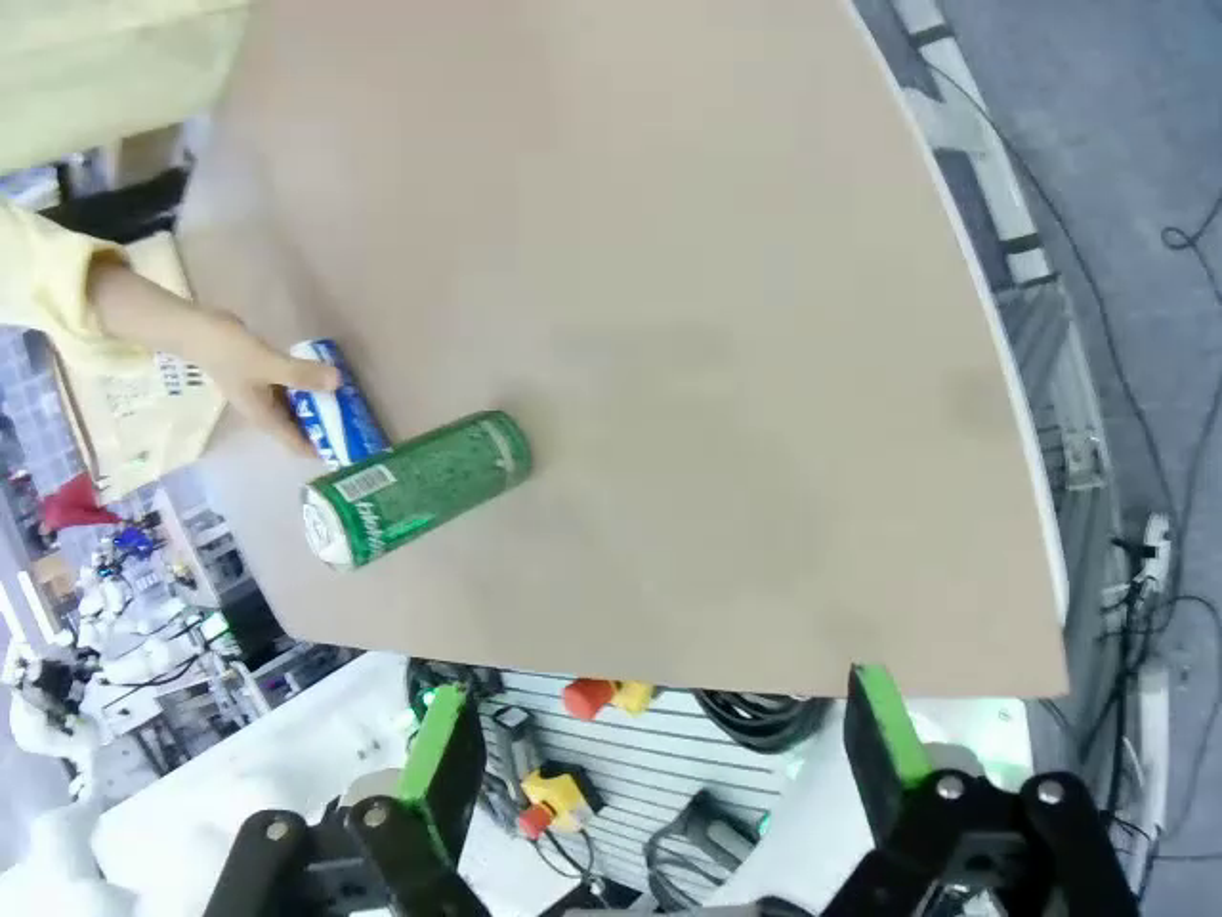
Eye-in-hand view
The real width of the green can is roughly 2 inches.
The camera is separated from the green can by 13 inches.
